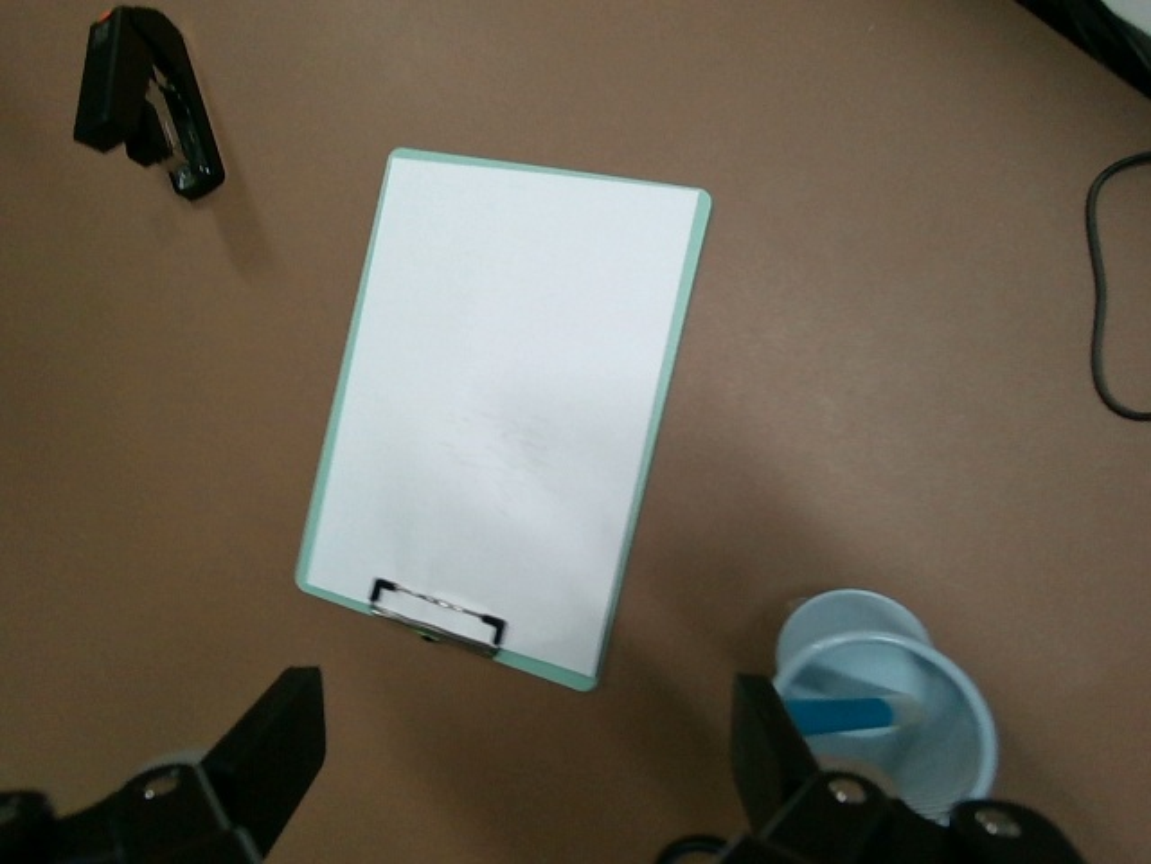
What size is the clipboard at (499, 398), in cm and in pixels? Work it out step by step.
Physical size ≈ 30.5 cm
Edge pixels: (444, 639), (552, 169)
Size in the image = √((552 − 444)² + (639 − 169)²) = 482 px
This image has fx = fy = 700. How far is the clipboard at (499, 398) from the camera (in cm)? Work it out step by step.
Distance from the camera = focal length × physical size / size in the image = 700 × 30.5 / 482 = 44.3 cm
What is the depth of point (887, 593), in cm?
37.7
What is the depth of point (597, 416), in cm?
42.4
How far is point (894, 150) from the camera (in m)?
0.383
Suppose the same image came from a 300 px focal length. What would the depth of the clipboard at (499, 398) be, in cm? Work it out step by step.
Distance from the camera = focal length × physical size / size in the image = 300 × 30.5 / 482 = 19.0 cm
